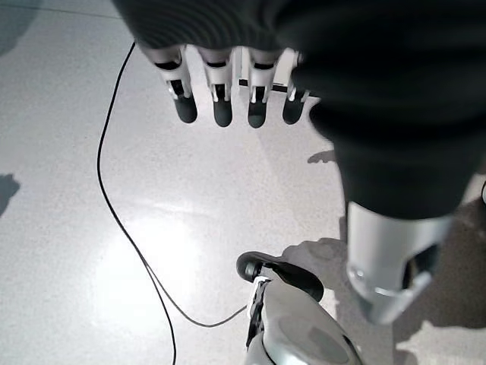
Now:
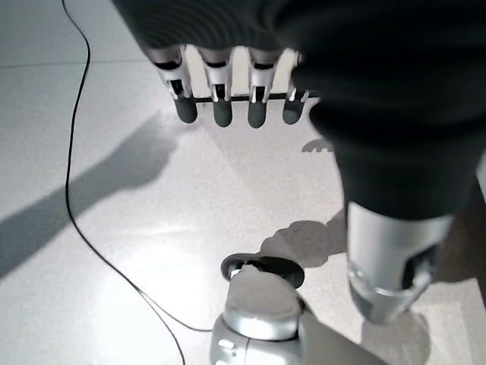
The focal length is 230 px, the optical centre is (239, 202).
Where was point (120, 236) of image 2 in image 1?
[142, 206]
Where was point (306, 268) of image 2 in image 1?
[326, 285]
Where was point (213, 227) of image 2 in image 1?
[236, 219]
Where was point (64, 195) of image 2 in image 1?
[97, 152]
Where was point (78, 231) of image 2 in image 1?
[103, 191]
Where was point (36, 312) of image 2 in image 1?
[47, 260]
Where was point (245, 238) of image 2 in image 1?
[268, 238]
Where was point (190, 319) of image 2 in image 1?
[194, 306]
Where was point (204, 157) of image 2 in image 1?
[243, 144]
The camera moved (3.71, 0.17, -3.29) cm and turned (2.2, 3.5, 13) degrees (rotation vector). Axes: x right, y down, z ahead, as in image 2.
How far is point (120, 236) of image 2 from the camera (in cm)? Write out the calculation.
Same point in image 1: (142, 206)
Lens distortion: small
Corrected for the turn = (142, 206) rotated by (-2.2, -3.5, -13) degrees = (129, 239)
Parallax in x = 129 - 120 = 9 px, too small to triangulate
Estimated depth ≈ 58.1 cm
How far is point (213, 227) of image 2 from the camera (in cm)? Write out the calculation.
Same point in image 1: (236, 219)
Lens distortion: small
Corrected for the turn = (236, 219) rotated by (-2.2, -3.5, -13) degrees = (227, 230)
Parallax in x = 227 - 213 = 14 px
Pixels from centre = 227 - 239 = -12 px
Depth = (focal length · move right - pixels from centre · move ahead) / parallax = (230 · 3.71 - (-12) · (-3.29)) / 14 = (853.3 - 39.48) / 14 = 813.82 / 14 = 58.1 cm
